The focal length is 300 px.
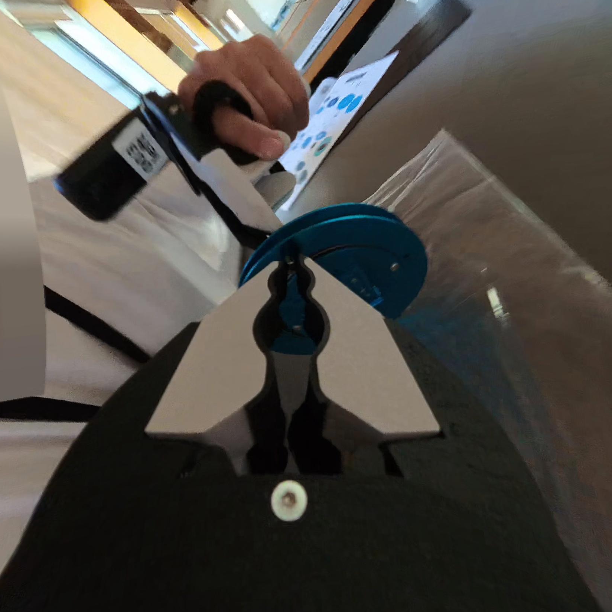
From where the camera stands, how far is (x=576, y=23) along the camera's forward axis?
0.731 ft

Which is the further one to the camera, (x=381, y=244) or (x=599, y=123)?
(x=599, y=123)

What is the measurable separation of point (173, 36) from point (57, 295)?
6330 mm

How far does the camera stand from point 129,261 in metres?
0.282

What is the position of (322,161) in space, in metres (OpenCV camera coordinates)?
(0.025, -0.236, 0.474)

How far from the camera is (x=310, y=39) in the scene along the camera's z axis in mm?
1171

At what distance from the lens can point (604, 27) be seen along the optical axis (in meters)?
0.204

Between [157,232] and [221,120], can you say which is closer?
[221,120]

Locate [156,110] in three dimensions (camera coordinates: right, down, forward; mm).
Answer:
(-94, -122, 177)

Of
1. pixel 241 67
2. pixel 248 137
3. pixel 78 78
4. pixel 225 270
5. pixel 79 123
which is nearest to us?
pixel 248 137

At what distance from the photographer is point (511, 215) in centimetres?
19.2

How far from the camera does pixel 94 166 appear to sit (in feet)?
0.676

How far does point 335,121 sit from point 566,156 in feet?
1.341

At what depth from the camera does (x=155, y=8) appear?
4.657 metres

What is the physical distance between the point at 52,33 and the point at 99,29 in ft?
1.698

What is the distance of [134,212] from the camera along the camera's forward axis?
325 millimetres

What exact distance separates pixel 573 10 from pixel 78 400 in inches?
18.43

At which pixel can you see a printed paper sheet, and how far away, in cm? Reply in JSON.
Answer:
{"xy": [339, 107], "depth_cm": 51.8}
